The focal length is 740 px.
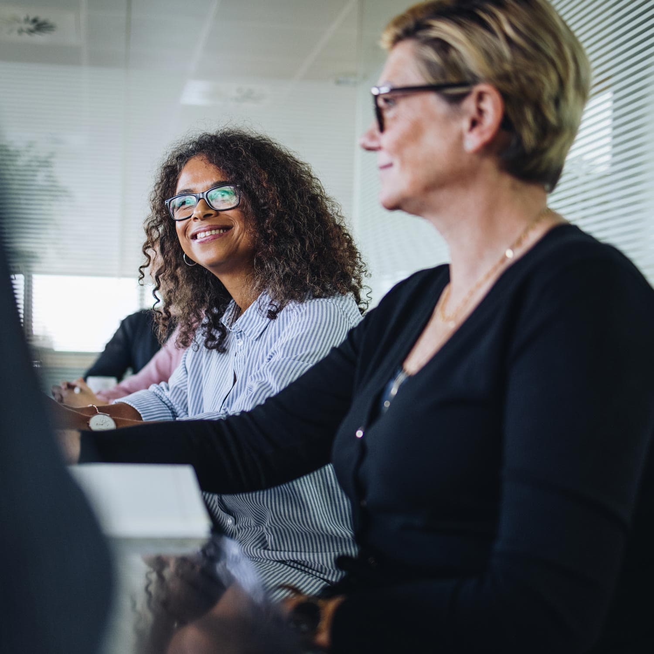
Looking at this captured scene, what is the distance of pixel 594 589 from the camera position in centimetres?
63

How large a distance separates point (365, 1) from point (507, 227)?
4.54 metres

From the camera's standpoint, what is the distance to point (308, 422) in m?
1.11

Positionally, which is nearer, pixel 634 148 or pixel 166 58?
pixel 634 148

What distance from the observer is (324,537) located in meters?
1.31

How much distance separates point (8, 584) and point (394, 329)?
72 cm

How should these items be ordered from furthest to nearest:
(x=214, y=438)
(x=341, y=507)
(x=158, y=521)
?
(x=341, y=507) → (x=214, y=438) → (x=158, y=521)

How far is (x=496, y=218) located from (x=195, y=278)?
4.31 feet

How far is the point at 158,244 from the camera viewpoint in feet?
7.03

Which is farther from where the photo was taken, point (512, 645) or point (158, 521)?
point (158, 521)

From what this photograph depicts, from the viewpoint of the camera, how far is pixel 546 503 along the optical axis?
63cm

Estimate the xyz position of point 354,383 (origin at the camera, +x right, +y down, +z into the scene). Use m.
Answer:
(0.04, 0.08, 1.07)

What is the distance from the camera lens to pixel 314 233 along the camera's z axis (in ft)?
6.29

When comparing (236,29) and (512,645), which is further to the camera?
(236,29)

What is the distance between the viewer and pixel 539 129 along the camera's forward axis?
33.3 inches

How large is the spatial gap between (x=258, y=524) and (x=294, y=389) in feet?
1.14

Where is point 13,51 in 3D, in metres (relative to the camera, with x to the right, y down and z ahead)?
(-2.36, -2.08, 5.62)

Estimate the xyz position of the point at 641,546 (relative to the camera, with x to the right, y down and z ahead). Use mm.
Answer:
(314, 219, 745)

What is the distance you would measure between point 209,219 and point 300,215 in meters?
0.24

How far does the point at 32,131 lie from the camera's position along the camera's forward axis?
5.75 m

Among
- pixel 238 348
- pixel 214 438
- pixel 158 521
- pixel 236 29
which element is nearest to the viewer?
pixel 158 521

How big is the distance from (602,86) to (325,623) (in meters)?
2.83

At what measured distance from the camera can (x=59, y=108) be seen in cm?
581
